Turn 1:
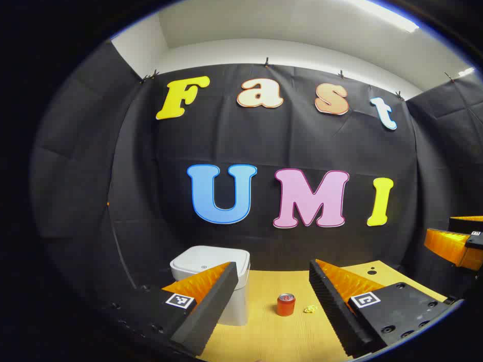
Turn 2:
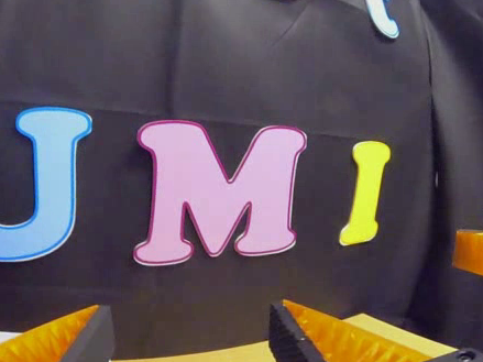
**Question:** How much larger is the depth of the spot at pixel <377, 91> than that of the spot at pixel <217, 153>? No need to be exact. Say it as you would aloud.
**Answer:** twenty centimetres

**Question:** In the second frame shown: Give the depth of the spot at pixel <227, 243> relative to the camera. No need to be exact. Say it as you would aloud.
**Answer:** seventy-one centimetres

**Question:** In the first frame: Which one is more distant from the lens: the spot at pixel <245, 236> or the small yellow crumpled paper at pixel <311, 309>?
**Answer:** the spot at pixel <245, 236>

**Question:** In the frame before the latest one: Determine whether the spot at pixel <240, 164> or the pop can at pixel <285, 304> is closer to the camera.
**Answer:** the pop can at pixel <285, 304>

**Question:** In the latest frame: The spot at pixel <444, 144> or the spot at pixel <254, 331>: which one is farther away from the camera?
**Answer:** the spot at pixel <444, 144>

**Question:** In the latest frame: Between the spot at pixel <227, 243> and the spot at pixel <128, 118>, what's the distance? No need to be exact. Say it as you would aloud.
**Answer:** thirty-four centimetres

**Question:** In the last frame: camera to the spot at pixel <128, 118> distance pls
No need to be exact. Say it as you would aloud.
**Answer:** fifty-nine centimetres

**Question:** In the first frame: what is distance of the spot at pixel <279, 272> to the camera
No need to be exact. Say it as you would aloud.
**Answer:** seventy-five centimetres

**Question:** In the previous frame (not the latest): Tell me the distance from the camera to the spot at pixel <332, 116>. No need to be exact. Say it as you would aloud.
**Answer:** seventy centimetres

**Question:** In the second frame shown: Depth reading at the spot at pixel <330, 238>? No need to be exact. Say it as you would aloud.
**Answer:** eighty-four centimetres

